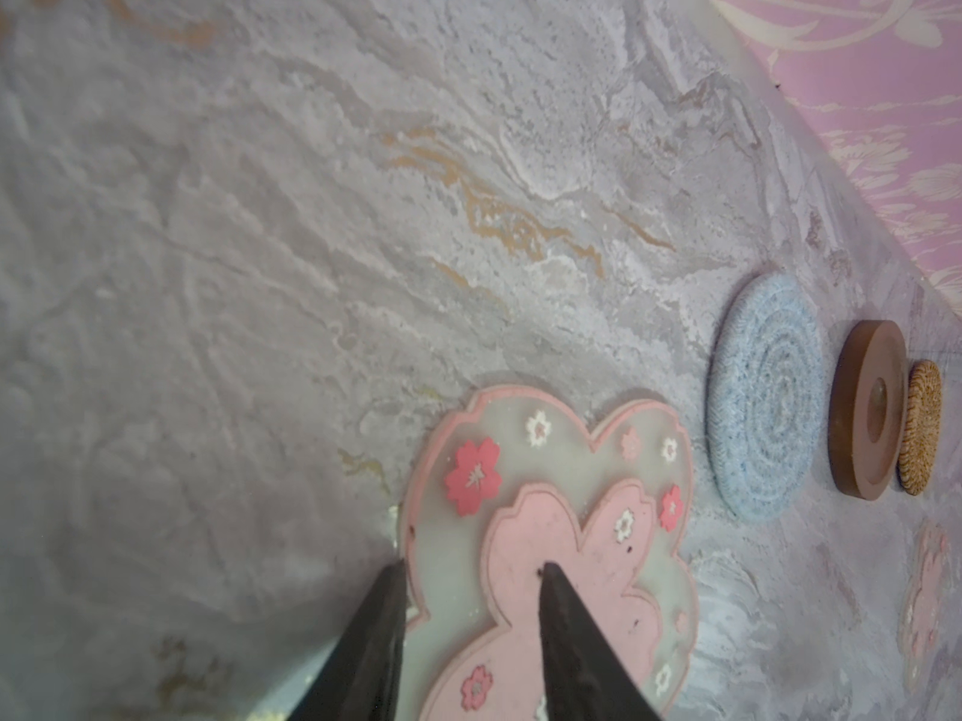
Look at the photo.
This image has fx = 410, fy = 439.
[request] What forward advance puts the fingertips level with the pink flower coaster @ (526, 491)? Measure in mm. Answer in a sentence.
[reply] The approach-axis offset between the TCP and the pink flower coaster @ (526, 491) is 27mm.
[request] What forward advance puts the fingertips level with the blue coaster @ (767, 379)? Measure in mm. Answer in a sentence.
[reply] The approach-axis offset between the TCP and the blue coaster @ (767, 379) is 95mm.
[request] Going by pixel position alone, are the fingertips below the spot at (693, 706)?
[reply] No.
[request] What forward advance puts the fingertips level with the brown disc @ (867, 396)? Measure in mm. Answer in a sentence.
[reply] The approach-axis offset between the TCP and the brown disc @ (867, 396) is 152mm.
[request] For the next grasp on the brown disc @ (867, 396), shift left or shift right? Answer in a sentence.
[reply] In the photo, the brown disc @ (867, 396) is found to the right of the gripper.
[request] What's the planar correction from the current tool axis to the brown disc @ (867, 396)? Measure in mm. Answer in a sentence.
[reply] To center the brown disc @ (867, 396) on the tool axis, the gripper moves 252mm to the right and 49mm down.
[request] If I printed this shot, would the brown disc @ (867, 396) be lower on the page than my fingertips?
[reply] No.
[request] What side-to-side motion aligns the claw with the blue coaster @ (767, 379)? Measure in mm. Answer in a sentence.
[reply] The TCP must translate sideways to align with the blue coaster @ (767, 379), by 135mm to the right.
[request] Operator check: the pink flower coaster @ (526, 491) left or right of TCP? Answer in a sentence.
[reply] From the hand's current position, the pink flower coaster @ (526, 491) is to the right.
